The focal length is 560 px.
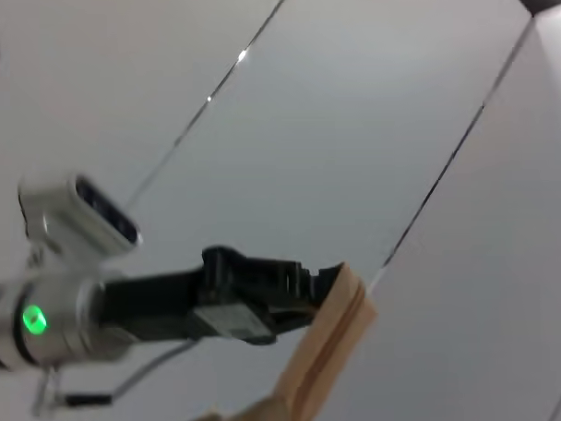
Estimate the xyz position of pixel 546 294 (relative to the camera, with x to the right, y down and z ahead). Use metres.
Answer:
(0.387, 0.122, 0.820)

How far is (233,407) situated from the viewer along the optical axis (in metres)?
0.846

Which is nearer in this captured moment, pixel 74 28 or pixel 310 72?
pixel 74 28

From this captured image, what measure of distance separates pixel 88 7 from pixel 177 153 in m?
0.221

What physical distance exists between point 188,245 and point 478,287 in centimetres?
44.2

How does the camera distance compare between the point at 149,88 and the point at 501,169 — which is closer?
the point at 149,88

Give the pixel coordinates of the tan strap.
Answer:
[326, 343]

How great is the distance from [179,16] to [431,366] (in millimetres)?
621

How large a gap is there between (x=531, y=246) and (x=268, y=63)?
0.485 metres

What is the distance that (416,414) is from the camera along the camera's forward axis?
2.650 feet

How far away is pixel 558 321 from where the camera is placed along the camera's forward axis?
31.65 inches

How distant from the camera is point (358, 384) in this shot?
0.847 meters

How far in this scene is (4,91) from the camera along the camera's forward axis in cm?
71.0

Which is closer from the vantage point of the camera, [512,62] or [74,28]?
[74,28]

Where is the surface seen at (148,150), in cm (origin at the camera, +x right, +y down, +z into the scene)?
(-18.4, -8.3, 77.9)

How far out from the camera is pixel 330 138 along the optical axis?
2.904ft

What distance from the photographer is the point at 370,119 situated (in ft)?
2.986

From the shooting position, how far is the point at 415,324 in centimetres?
86.2
